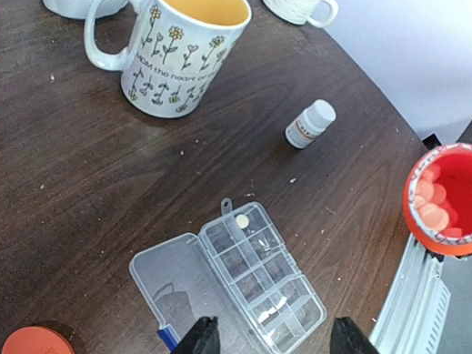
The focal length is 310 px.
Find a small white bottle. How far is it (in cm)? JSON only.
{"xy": [316, 118], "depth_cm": 32.6}
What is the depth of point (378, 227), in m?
0.382
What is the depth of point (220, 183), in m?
0.284
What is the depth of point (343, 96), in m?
0.485
